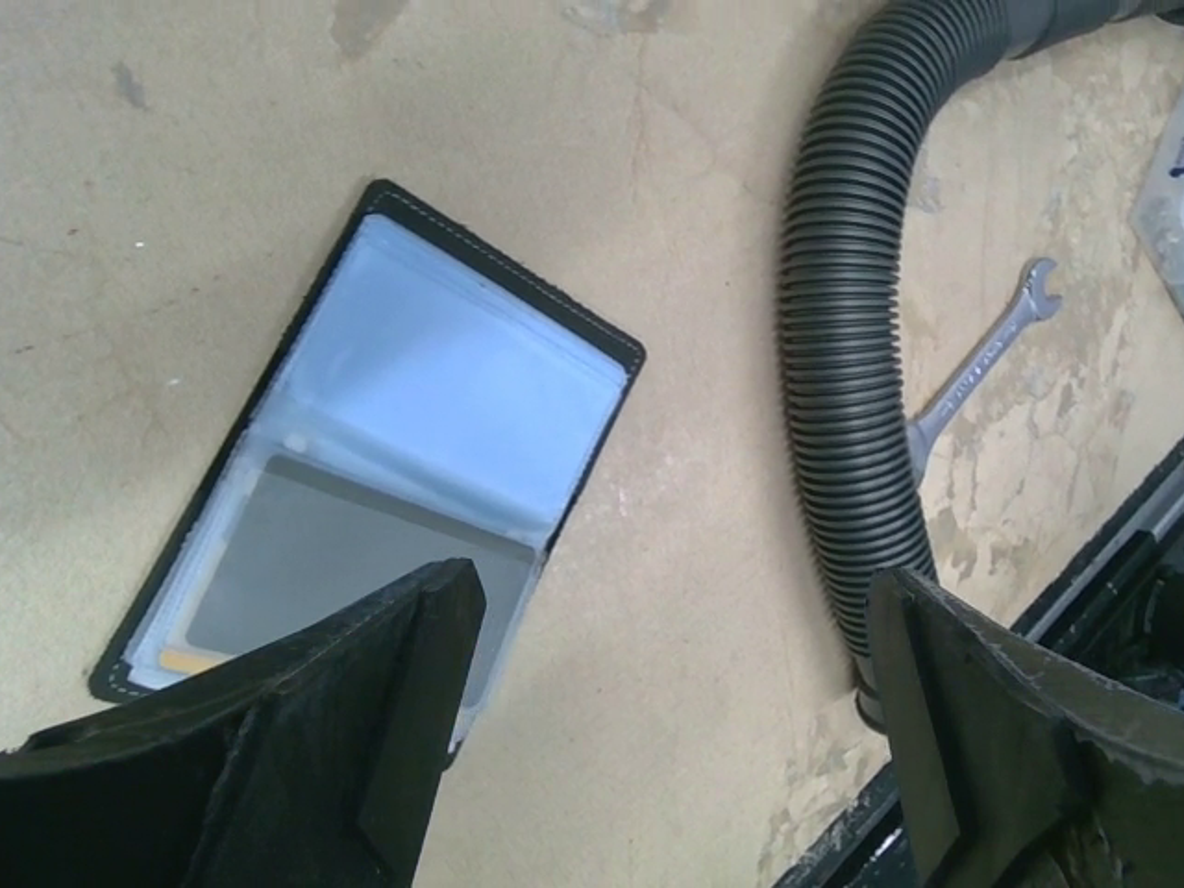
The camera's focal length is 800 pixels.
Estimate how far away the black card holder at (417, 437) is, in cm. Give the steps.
Real size ≈ 10.0 cm
Edges: (230, 431), (528, 600)
Apparent size = √((528 - 230)² + (600 - 431)²) = 343 px
Depth = focal length × real size / apparent size = 800 × 10.0 / 343 = 23.3 cm
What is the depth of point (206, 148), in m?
0.208
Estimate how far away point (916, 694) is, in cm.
11.9
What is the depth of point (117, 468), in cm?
20.4
